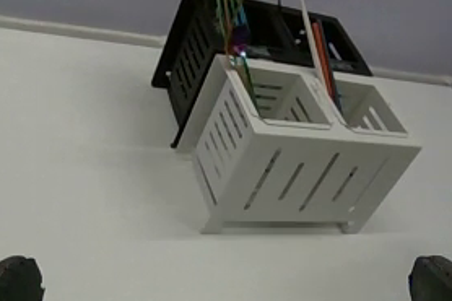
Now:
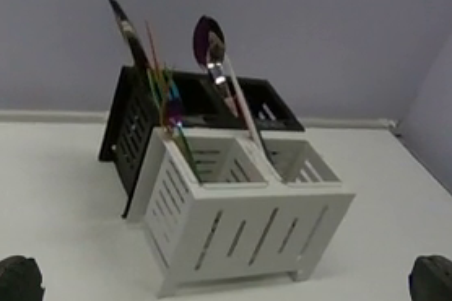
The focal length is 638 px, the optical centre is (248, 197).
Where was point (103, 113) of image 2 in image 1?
[159, 37]
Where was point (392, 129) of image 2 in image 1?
out of view
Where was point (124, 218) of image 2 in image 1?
[173, 148]
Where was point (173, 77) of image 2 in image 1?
[242, 3]
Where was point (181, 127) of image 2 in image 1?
[245, 57]
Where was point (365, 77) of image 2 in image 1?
[435, 27]
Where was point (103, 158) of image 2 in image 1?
[155, 84]
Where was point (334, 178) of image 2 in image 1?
[399, 128]
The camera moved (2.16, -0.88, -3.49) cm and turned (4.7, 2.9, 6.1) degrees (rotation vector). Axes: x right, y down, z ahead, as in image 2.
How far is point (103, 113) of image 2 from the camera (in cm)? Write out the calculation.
Match in image 1: (159, 37)
Lens distortion: small
With the camera's turn undone = (159, 37) rotated by (-4.7, -2.9, -6.1) degrees = (114, 102)
Shift in x = 114 − 103 = 11 px
Pixels from centre = 114 − 248 = -134 px
Depth = (focal length × move right − pixels from centre × move ahead) ÷ shift = (638 × 2.16 − (-134) × (-3.49)) ÷ 11 = (1378.08 − 467.66) ÷ 11 = 910.42 ÷ 11 = 82.8 cm
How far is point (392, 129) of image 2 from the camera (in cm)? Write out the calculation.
Match in image 1: out of view, so can't triangulate
Depth ≈ 114.7 cm
